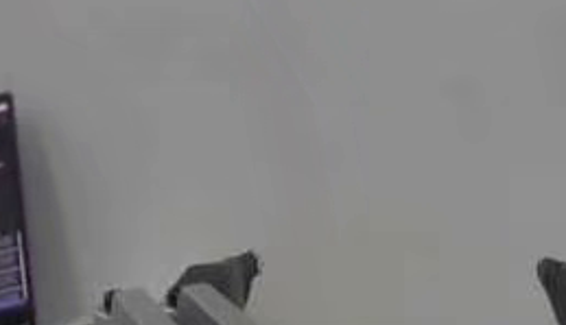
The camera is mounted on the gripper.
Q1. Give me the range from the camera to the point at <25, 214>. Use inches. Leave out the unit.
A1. 31.8

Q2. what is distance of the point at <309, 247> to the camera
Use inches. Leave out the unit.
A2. 29.3

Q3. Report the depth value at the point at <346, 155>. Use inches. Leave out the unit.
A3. 28.6

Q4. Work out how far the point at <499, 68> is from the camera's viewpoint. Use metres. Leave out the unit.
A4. 0.676

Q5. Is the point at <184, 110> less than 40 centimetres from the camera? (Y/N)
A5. N

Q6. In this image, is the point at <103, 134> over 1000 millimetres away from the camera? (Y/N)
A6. N

